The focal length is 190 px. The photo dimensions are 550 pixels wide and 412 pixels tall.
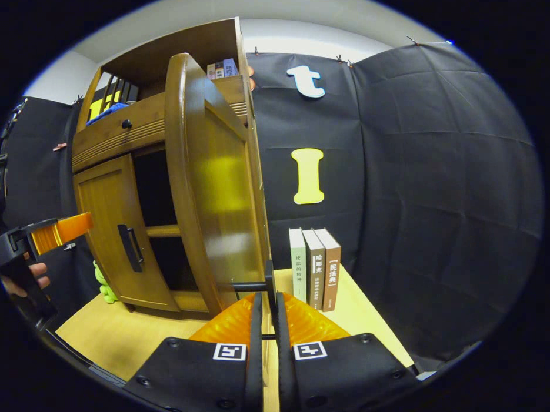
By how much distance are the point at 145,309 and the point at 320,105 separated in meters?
1.44

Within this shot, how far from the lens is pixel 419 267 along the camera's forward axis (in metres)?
0.71

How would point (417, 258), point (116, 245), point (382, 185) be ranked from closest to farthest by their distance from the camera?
point (116, 245) < point (417, 258) < point (382, 185)

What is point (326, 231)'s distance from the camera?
0.61m

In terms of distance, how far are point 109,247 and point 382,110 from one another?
140.5cm

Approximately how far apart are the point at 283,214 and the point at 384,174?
0.62 meters

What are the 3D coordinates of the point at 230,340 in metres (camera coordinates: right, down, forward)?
(-0.022, 0.079, 0.072)

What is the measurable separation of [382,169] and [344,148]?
10.07 inches

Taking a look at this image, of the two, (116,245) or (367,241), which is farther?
(367,241)

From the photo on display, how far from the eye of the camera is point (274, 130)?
2.988 feet

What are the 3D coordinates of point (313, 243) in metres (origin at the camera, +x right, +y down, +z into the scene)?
(0.113, 0.124, 0.532)

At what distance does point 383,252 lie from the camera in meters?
0.95

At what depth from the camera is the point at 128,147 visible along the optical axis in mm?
332

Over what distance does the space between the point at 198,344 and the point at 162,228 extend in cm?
43.9

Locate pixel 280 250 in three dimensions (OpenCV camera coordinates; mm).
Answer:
(36, 289, 1058)

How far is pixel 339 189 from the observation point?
1.04 m

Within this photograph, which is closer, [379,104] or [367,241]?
[379,104]

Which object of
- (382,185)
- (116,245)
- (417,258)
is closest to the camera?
(116,245)

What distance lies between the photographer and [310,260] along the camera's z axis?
0.50 metres

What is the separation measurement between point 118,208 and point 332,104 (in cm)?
117.1

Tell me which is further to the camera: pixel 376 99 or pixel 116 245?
pixel 376 99

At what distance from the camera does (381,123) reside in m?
0.85

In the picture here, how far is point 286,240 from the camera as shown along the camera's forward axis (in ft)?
3.44
